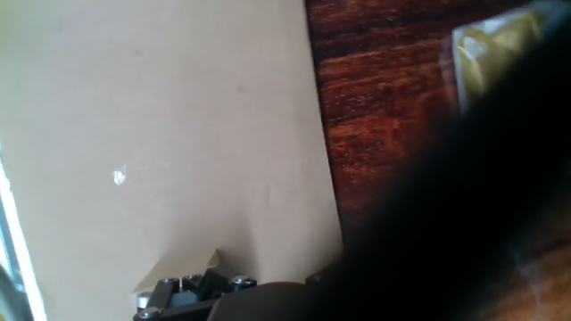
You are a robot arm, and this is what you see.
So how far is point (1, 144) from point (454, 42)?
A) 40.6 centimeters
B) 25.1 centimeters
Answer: A
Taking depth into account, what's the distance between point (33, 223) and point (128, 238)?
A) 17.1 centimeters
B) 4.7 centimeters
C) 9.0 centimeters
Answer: C
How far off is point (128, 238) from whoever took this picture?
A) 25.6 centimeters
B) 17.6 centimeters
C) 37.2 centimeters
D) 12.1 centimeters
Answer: C
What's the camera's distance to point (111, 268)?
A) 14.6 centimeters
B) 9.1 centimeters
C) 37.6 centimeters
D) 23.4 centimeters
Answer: C
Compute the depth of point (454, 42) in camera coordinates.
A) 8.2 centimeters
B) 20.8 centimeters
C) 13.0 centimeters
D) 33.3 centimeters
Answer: D
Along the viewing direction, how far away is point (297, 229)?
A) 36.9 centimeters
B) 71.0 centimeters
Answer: A
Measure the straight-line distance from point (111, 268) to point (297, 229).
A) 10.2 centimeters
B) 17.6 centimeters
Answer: B
